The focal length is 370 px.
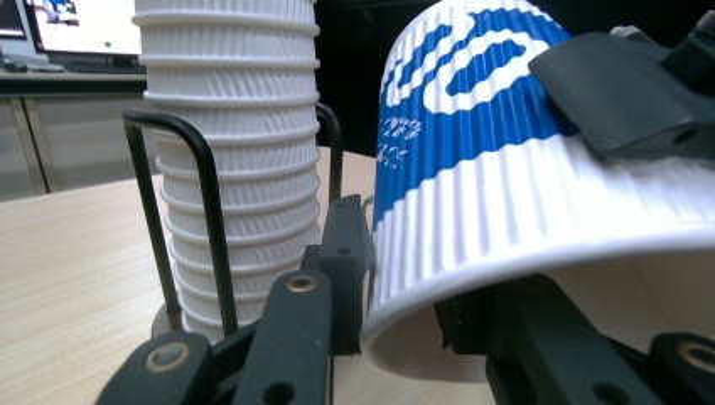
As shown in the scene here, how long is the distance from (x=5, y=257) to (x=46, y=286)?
0.072 metres

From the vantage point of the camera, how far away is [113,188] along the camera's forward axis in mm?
442

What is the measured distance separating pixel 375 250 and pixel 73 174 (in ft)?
5.430

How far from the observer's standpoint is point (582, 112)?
7.0 cm

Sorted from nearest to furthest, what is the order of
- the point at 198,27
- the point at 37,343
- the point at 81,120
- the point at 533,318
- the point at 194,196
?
the point at 533,318 < the point at 198,27 < the point at 194,196 < the point at 37,343 < the point at 81,120

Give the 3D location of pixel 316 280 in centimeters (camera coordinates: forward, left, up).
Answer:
(7.0, 0.8, -1.5)

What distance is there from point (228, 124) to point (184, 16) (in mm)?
40

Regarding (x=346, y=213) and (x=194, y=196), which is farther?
(x=194, y=196)

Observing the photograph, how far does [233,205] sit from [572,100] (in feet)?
0.422

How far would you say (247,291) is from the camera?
172mm

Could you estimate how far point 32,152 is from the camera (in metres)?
1.245

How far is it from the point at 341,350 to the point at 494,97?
6.2 cm

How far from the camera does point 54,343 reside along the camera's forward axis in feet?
0.661

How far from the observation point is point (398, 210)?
76mm

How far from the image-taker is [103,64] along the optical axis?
1532 millimetres

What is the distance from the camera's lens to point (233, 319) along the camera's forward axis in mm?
163

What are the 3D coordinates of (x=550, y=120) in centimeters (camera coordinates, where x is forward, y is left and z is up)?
(6.7, -3.5, 1.5)

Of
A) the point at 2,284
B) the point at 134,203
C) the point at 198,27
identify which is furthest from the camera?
the point at 134,203

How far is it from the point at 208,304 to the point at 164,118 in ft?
0.293

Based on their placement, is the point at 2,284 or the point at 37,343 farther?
the point at 2,284

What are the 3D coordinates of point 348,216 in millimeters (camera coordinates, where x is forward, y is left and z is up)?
(94, 3, -4)

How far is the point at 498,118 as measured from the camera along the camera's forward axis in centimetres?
7.2

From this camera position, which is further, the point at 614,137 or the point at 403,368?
the point at 403,368
